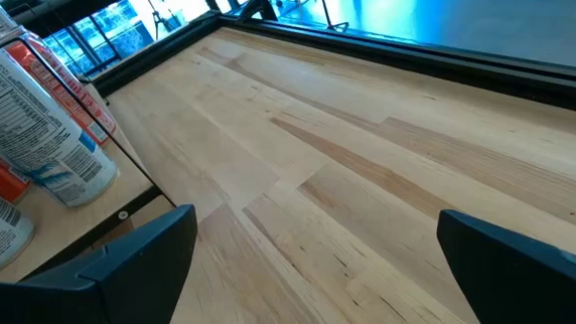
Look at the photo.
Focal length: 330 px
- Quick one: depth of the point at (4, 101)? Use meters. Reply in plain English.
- It's roughly 0.231 m from the lens.
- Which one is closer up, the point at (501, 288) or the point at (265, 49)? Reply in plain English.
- The point at (501, 288), I think.
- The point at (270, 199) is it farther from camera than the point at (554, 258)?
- Yes.
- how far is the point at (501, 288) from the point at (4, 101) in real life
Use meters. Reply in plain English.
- The distance is about 0.303 m.
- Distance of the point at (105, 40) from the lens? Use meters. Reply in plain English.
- 3.314 m from the camera.
